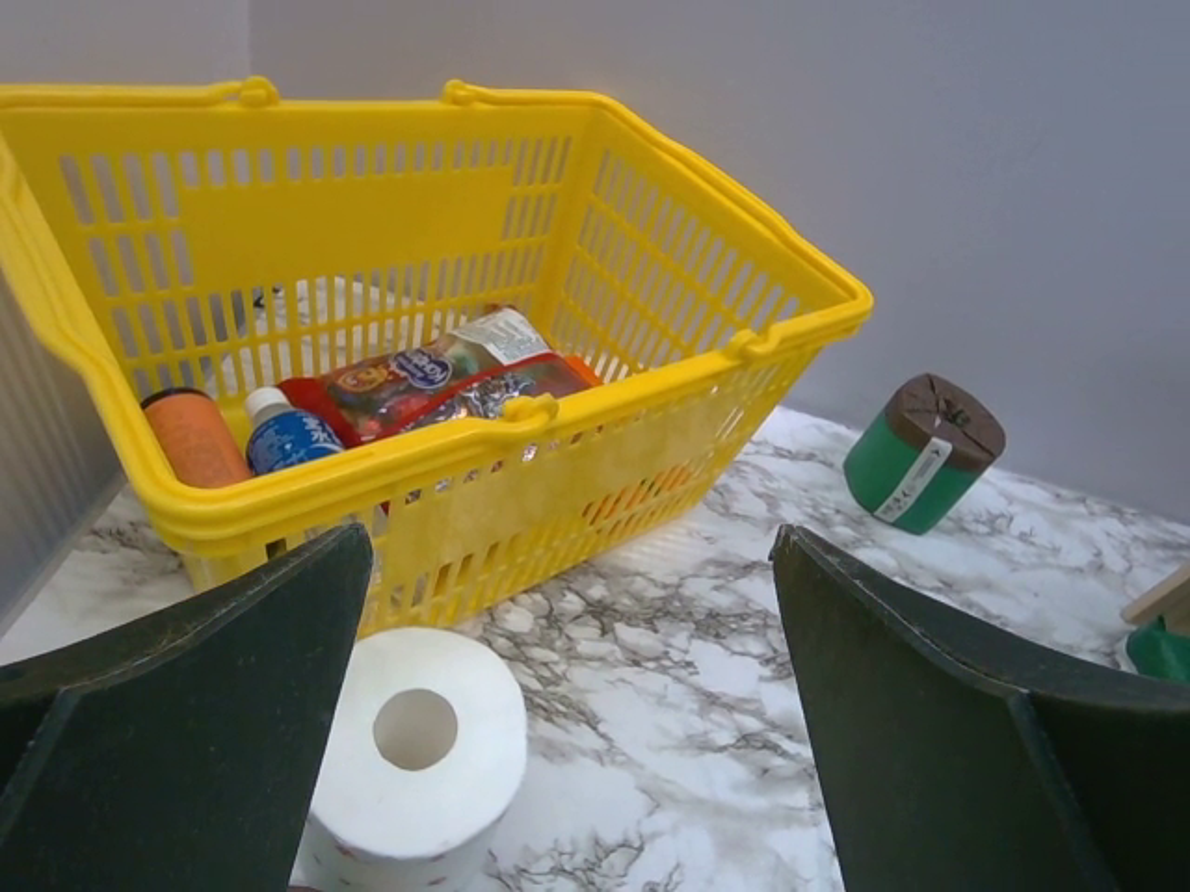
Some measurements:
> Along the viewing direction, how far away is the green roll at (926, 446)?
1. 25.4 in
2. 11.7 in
1
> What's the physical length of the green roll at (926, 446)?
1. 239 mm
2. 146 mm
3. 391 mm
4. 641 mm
2
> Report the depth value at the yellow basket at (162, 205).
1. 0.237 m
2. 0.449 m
2
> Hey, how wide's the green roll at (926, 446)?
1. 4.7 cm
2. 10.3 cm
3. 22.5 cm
2
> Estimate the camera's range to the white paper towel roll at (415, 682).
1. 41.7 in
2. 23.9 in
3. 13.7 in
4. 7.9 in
3
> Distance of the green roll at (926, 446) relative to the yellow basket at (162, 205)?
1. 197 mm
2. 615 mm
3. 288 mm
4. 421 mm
2
